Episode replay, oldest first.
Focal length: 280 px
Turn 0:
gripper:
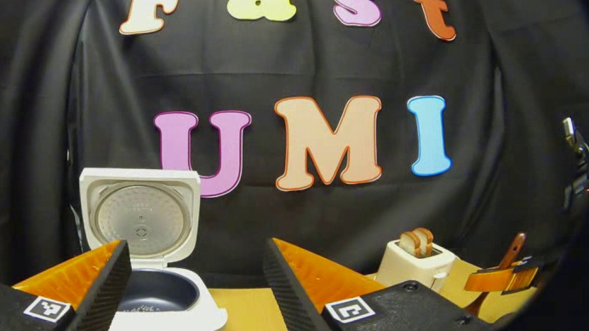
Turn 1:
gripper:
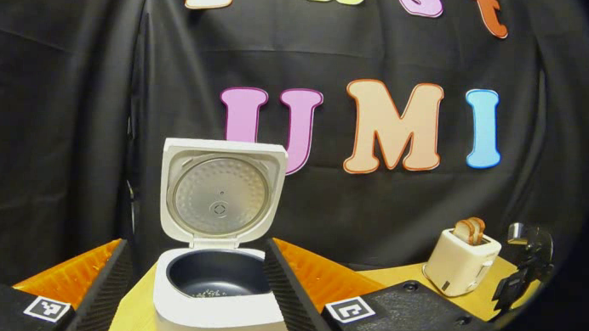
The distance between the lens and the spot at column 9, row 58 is 23 cm.
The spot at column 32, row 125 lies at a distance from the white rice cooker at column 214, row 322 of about 51 cm.
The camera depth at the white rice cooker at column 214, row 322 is 30 cm.
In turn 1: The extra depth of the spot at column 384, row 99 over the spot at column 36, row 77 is 43 cm.
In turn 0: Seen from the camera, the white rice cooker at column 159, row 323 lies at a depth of 31 cm.
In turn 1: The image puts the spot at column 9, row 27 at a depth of 21 cm.
